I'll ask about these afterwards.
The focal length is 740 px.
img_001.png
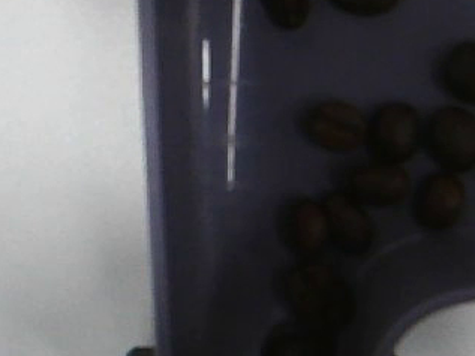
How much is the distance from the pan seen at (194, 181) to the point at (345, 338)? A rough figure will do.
4 centimeters
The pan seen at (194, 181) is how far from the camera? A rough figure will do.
13 centimeters
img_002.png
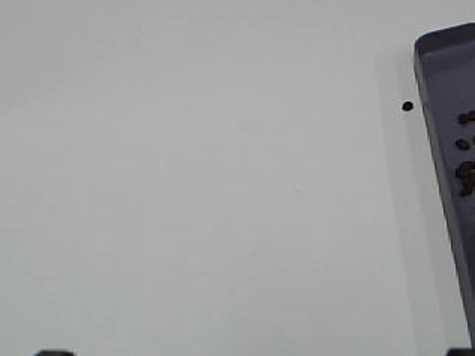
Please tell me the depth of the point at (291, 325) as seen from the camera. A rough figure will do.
43 centimeters
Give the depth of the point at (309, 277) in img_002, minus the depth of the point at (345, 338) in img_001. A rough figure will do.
32 centimeters
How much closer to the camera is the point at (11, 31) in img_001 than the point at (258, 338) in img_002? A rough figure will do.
31 centimeters
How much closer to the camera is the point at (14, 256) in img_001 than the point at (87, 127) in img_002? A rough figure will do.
43 centimeters
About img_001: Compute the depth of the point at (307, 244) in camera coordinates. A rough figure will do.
13 centimeters
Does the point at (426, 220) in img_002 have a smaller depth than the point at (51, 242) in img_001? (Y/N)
N
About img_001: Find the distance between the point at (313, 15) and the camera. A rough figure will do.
12 centimeters
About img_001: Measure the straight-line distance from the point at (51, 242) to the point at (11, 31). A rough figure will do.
4 centimeters
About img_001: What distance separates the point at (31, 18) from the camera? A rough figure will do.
12 centimeters
